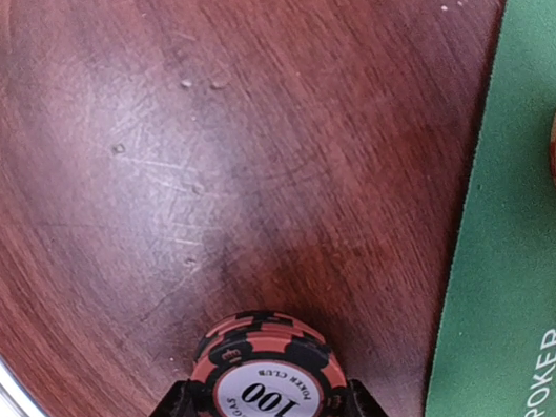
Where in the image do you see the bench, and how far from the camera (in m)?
(130, 170), 0.085 m

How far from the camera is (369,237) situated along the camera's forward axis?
0.087 m

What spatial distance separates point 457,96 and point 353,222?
0.136ft

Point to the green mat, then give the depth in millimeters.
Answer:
(509, 275), 87 millimeters

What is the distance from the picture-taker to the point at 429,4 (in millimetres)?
73

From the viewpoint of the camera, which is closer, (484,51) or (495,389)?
(484,51)

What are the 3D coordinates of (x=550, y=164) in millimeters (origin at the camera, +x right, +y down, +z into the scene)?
(76, -12, 79)

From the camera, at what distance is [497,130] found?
0.254ft

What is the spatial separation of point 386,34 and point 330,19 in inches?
0.54

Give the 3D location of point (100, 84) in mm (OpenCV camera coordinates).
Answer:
(-45, -32, 79)

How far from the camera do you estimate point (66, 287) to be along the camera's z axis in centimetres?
9.3

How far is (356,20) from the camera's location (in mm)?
75

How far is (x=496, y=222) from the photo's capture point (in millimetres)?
83

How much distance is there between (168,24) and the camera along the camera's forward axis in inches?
2.99

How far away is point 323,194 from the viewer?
85mm

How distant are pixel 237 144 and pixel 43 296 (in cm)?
7.9

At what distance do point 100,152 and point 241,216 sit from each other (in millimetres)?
40
